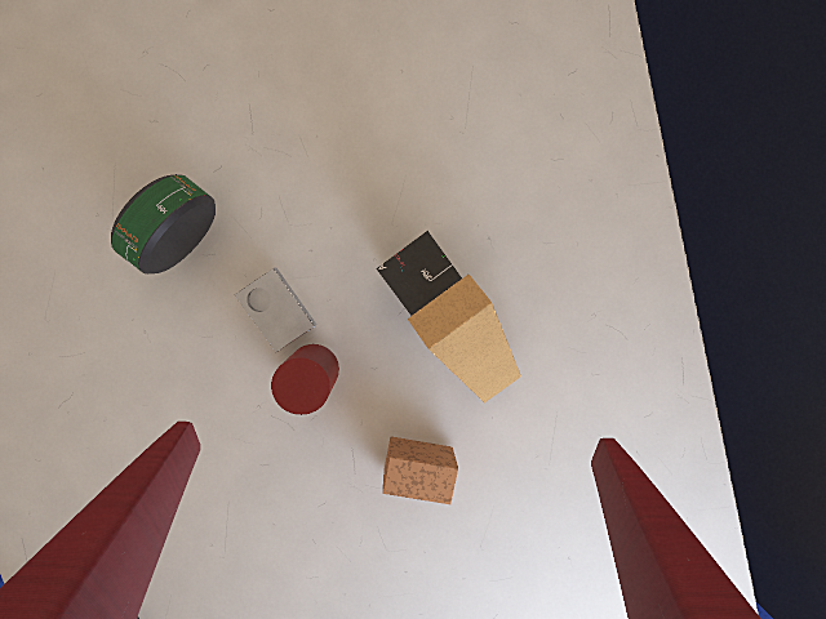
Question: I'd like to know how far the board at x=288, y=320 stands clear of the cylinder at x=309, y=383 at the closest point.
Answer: About 0.009 m.

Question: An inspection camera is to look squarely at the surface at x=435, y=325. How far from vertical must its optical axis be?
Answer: About 31 deg.

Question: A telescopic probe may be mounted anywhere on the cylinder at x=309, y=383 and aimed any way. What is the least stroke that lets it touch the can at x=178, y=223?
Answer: About 0.131 m.

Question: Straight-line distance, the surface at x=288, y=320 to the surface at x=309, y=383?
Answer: About 0.074 m.

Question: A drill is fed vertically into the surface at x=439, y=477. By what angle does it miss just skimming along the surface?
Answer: About 90 deg.

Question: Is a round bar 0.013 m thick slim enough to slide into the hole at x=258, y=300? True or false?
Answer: True.

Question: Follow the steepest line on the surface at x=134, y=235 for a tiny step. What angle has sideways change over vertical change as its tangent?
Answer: About 74 deg.

